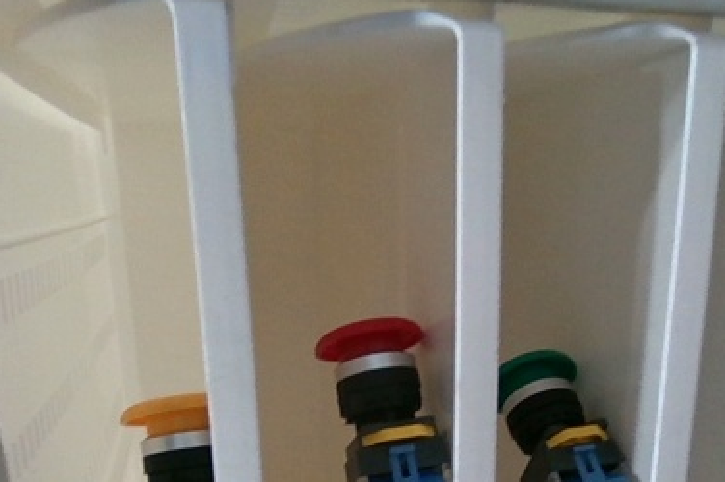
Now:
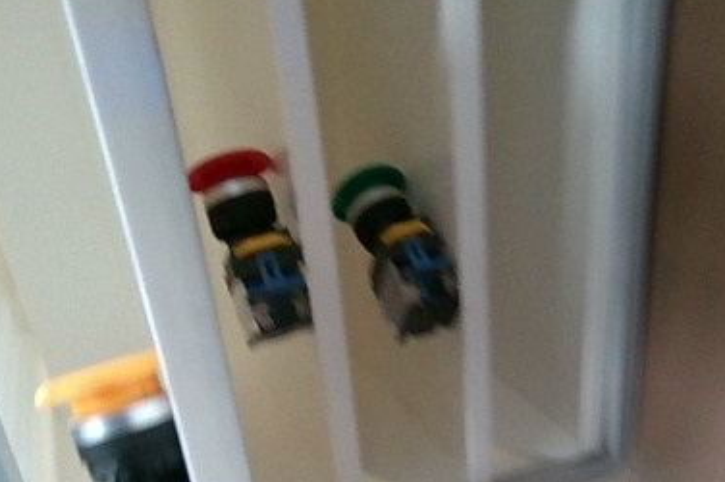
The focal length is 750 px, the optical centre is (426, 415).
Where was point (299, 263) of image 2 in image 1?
[443, 464]
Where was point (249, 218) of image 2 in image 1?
[389, 402]
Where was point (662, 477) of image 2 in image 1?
out of view
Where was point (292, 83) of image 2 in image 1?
[476, 248]
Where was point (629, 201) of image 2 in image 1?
out of view
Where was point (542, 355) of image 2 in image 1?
out of view
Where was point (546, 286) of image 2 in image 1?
out of view
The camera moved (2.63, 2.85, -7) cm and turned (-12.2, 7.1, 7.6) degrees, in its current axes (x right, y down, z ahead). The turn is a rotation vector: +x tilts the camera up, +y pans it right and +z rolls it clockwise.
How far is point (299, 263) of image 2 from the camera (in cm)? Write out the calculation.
Match in image 1: (443, 464)
Lens distortion: small
Without the rotation = (443, 464) rotated by (12.2, -7.1, -7.6) degrees = (345, 307)
Parallax in x = 345 − 299 = 46 px
Pixels from centre = 345 − 426 = -81 px
Depth = (focal length × move right − pixels from centre × move ahead) / parallax = (750 × 2.63 − (-81) × (-7)) / 46 = (1972.5 − 567) / 46 = 1405.5 / 46 = 30.6 cm
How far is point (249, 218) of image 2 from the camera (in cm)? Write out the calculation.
Match in image 1: (389, 402)
Lens distortion: small
Without the rotation = (389, 402) rotated by (12.2, -7.1, -7.6) degrees = (280, 250)
Parallax in y = 250 − 218 = 32 px
Pixels from centre = 250 − 415 = -165 px
Depth = (focal length × move down − pixels from centre × move ahead) / parallax = (750 × 2.85 − (-165) × (-7)) / 32 = (2137.5 − 1155) / 32 = 982.5 / 32 = 30.7 cm
